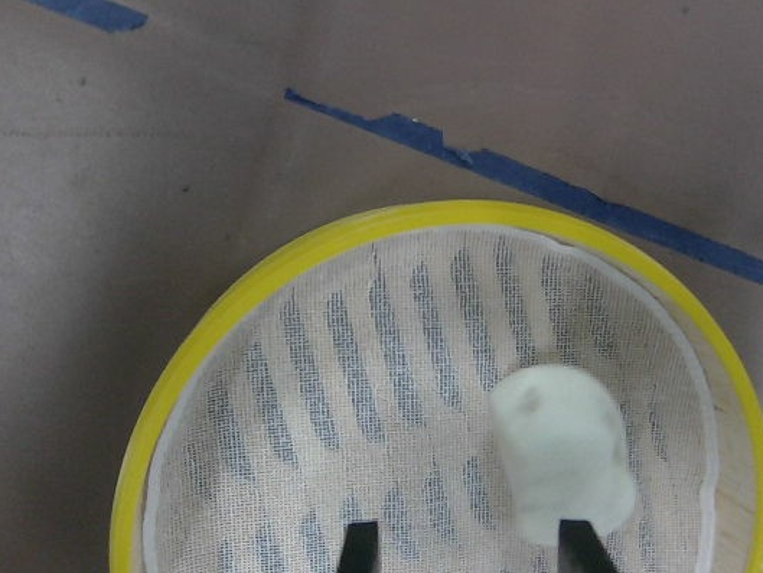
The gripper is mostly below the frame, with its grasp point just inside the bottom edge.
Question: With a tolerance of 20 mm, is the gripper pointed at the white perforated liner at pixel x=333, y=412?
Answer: No

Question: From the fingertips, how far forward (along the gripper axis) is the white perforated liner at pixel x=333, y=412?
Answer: 0.085 m

